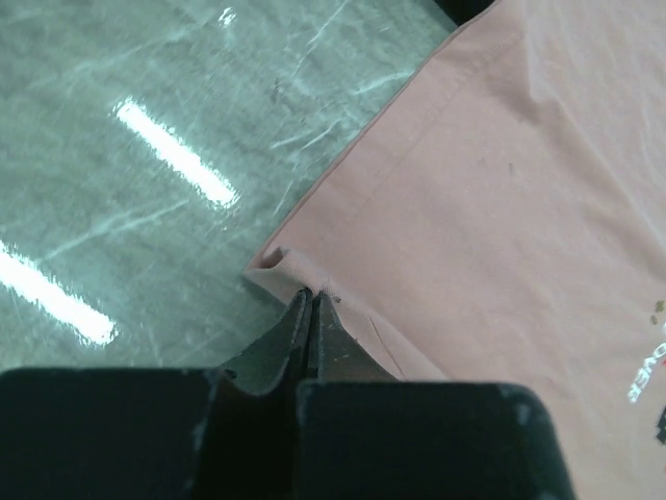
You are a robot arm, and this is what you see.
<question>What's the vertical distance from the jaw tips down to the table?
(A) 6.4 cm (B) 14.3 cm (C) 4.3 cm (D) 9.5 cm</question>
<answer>(A) 6.4 cm</answer>
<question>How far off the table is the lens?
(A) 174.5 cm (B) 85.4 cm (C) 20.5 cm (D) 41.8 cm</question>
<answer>(C) 20.5 cm</answer>
